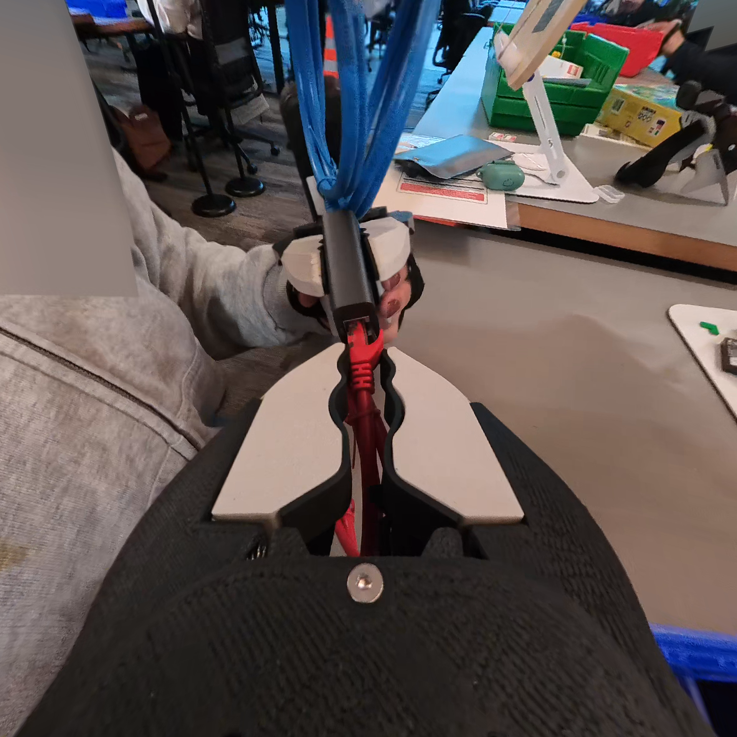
* **dist the grey table at pixel (538, 399) to the teal case at pixel (500, 175) (cm):** 32.5
* **dist the white mat at pixel (702, 351) to point (632, 567) (cm):** 27.8
* **dist point (687, 321) to the green box at pixel (558, 95) (cm):** 50.3
